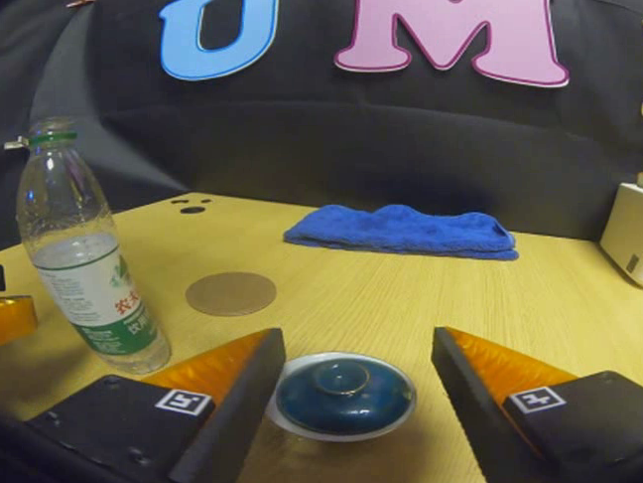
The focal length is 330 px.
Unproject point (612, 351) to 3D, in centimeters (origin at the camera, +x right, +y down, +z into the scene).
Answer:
(27.6, 13.2, 19.4)

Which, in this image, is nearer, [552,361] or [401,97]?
[552,361]

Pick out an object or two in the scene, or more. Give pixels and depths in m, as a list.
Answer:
- blue cloth (404,230): 0.480 m
- lid (343,395): 0.140 m
- coaster (231,292): 0.344 m

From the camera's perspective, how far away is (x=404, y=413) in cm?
14.0

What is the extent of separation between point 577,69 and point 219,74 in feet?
2.057

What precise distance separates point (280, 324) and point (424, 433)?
0.566 feet

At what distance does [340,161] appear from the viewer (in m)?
0.547

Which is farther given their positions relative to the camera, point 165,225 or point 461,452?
point 165,225

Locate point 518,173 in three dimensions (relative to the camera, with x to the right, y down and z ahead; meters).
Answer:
(0.325, -0.125, 0.443)

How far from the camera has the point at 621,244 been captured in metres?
0.352

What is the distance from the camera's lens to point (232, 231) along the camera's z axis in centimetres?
51.5

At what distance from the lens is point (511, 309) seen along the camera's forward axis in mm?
296

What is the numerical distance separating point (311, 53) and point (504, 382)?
0.551m

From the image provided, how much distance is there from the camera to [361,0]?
0.373 m

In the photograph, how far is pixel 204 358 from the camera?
0.121 meters

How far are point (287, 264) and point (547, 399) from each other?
36.6 cm

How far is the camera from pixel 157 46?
1.667 ft

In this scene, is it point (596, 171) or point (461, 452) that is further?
point (596, 171)
